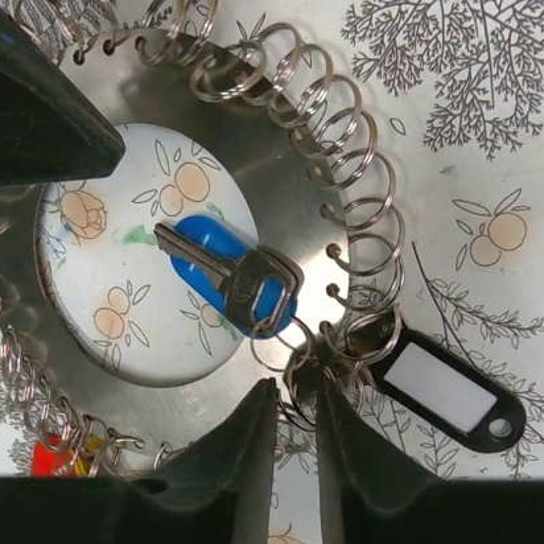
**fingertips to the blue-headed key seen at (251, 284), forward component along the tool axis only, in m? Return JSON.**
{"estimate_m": 0.028}

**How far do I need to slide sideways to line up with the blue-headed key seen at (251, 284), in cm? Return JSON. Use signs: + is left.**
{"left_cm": 1.3}

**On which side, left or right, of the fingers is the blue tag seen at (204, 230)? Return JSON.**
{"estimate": "left"}

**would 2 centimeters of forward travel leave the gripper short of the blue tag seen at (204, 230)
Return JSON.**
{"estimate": true}

